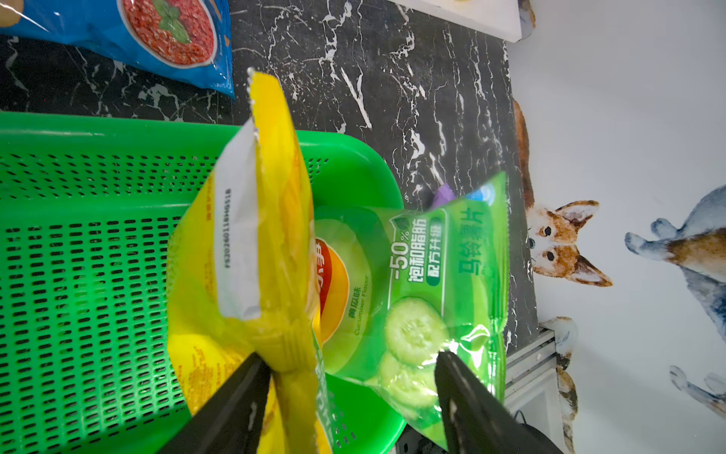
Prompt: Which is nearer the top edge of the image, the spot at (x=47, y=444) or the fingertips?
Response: The fingertips

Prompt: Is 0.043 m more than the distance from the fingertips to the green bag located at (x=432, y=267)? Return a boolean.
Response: False

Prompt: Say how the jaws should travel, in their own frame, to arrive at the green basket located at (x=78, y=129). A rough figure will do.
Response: Left: 0.15 m; up: 0.07 m; forward: 0.08 m

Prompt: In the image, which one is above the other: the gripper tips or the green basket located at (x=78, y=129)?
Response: The green basket located at (x=78, y=129)

